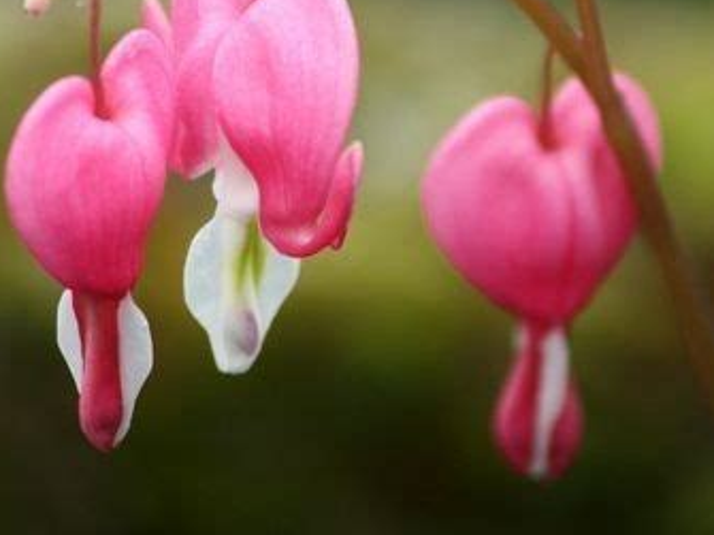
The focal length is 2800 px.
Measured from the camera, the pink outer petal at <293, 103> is 0.172 metres away.
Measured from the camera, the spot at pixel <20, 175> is 0.171 metres away.
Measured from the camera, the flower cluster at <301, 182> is 0.172 metres away.
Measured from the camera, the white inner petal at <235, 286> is 0.173 metres away.
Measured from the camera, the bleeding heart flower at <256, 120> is 0.171 metres away.
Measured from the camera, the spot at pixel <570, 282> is 0.190 metres away.
